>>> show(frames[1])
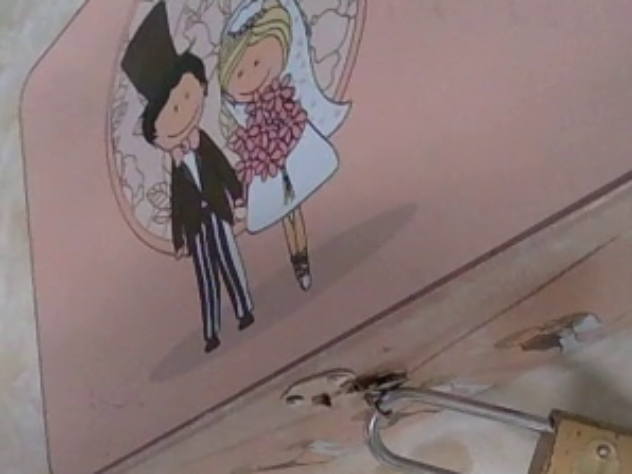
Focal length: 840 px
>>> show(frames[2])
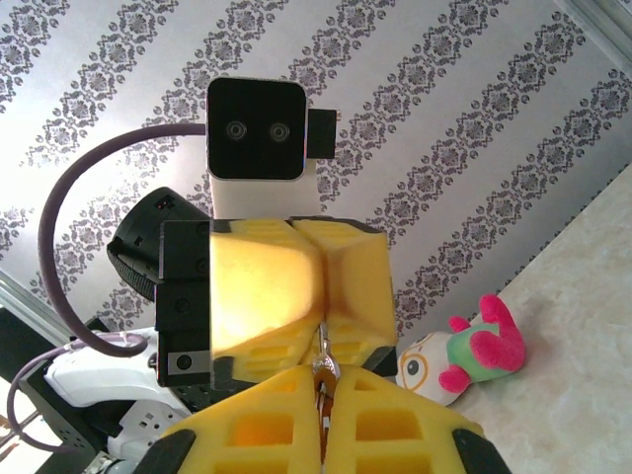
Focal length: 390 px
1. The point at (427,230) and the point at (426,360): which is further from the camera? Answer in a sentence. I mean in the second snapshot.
Between the point at (426,360) and the point at (427,230), the one that lies farther from the camera is the point at (427,230).
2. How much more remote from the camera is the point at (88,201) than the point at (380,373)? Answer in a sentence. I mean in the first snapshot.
The depth of the point at (88,201) minus the depth of the point at (380,373) comes out to 7.9 cm.
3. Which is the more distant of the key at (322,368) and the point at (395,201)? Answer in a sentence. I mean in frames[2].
Ranking the key at (322,368) and the point at (395,201) by depth, the farther comes out as the point at (395,201).
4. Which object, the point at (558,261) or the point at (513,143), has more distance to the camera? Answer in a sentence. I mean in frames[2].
Measured from the camera, the farther of the point at (558,261) and the point at (513,143) is the point at (513,143).
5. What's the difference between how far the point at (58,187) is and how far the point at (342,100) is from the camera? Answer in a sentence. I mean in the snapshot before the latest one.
The range offset of the point at (58,187) beyond the point at (342,100) is 10.0 cm.
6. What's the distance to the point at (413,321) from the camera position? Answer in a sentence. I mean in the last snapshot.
From the look of it, the point at (413,321) is 72.4 cm from the camera.
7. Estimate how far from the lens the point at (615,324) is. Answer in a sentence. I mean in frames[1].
Relative to the camera, the point at (615,324) sits at a depth of 22.8 cm.
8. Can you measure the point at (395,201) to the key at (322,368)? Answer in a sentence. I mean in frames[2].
The direct distance between the point at (395,201) and the key at (322,368) works out to 61.9 cm.
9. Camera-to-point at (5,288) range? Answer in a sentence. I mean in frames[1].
The point at (5,288) has a depth from the camera of 52.2 cm.
